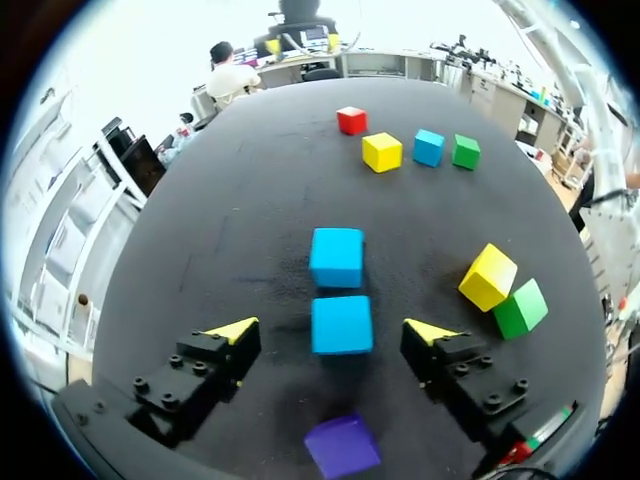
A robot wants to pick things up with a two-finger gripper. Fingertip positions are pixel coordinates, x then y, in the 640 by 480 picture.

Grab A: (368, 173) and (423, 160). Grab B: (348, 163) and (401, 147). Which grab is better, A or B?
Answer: B

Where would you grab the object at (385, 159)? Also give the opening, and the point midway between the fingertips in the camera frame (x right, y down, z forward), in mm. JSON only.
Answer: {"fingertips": [[354, 169], [405, 150]], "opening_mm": 74, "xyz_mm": [58, -95, 215]}

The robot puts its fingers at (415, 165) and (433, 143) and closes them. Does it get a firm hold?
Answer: Yes

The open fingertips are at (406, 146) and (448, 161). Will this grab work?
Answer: Yes

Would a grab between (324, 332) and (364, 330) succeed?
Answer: No

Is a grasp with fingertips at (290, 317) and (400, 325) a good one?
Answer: Yes

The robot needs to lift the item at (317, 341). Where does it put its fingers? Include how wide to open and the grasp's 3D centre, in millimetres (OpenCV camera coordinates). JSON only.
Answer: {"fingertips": [[302, 332], [386, 328]], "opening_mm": 52, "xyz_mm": [9, 54, 123]}

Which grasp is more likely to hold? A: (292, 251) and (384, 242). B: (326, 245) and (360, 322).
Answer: A

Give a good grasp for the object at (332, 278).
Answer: [[302, 265], [376, 264]]

